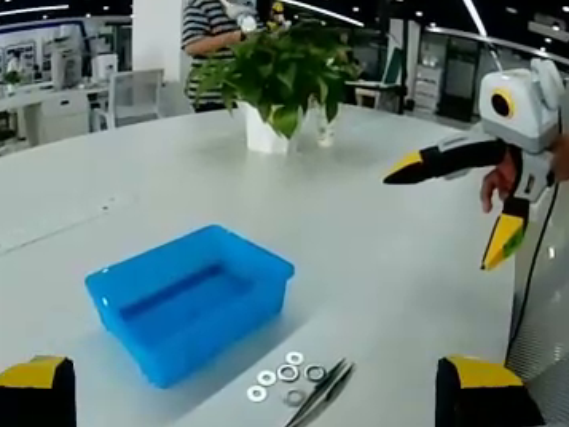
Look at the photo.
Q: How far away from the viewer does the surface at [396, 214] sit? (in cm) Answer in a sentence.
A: The surface at [396, 214] sits 57cm from the camera.
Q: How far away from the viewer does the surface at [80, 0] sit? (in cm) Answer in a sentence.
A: The surface at [80, 0] sits 414cm from the camera.
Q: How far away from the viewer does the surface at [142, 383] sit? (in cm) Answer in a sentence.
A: The surface at [142, 383] sits 23cm from the camera.
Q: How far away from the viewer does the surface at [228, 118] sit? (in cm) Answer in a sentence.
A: The surface at [228, 118] sits 123cm from the camera.
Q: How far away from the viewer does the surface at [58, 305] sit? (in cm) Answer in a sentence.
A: The surface at [58, 305] sits 29cm from the camera.
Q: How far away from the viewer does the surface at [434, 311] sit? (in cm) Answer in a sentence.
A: The surface at [434, 311] sits 35cm from the camera.
